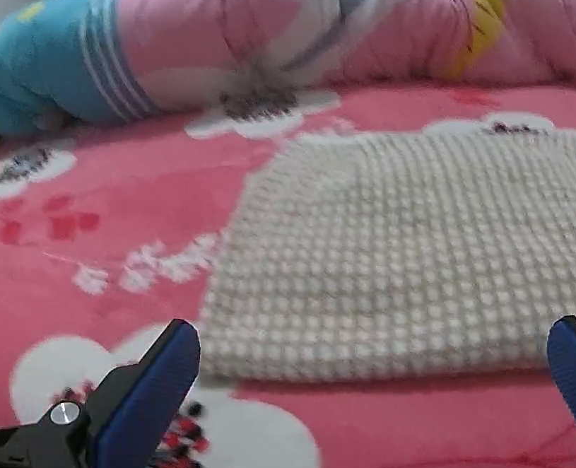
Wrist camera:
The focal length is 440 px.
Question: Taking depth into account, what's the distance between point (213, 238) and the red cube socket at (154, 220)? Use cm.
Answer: not visible

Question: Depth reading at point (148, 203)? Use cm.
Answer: 48.5 centimetres

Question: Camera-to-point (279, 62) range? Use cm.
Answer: 69.3 centimetres

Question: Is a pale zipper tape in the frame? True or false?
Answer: false

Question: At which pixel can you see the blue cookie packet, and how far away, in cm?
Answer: can't see any blue cookie packet

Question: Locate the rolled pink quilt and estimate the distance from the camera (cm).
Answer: (406, 15), 62.4 centimetres

